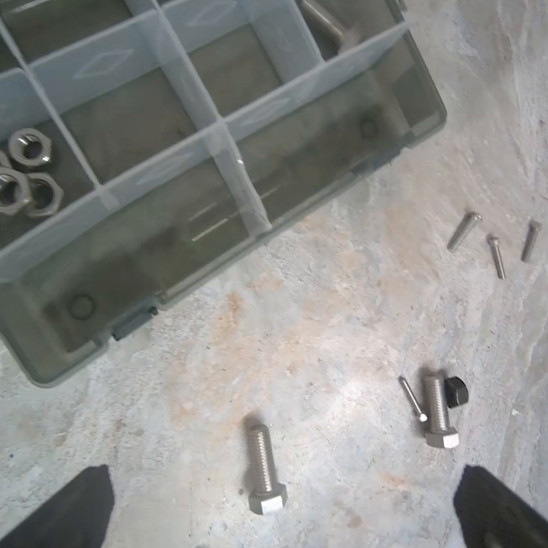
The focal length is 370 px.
If the thin pin-like screw at x=413, y=400 were moved to the other side of the stored silver screw at x=324, y=26, which way would it travel in the picture, left or right? Answer: left
If the photo were rotated 180 degrees, would the single black nut at x=456, y=391 be to the right or left of the stored silver screw at x=324, y=26? Answer: left
If the thin pin-like screw at x=413, y=400 slid a bit leftward in the camera's view, would the room between it and the gripper become larger or smaller? Answer: smaller
Poking the single black nut at x=456, y=391 so it moves toward the image's vertical centre line: left or right side? Answer: right
